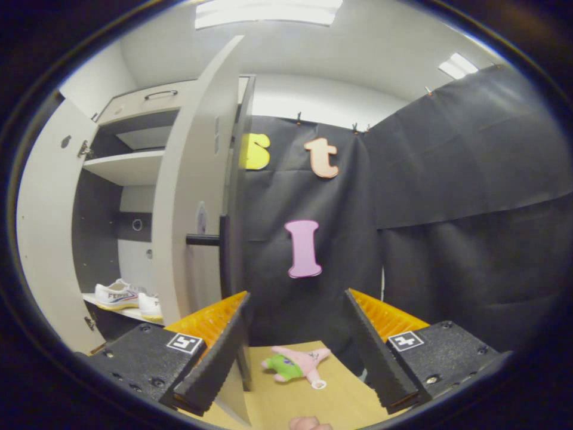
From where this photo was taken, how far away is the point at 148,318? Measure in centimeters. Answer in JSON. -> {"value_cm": 27.2}
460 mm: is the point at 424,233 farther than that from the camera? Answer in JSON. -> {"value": true}
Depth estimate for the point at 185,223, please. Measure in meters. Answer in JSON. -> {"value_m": 0.141}
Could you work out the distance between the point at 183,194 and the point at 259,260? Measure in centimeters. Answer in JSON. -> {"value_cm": 84.1}
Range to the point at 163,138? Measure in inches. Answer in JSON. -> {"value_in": 21.1}
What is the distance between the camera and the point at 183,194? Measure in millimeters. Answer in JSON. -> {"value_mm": 132}
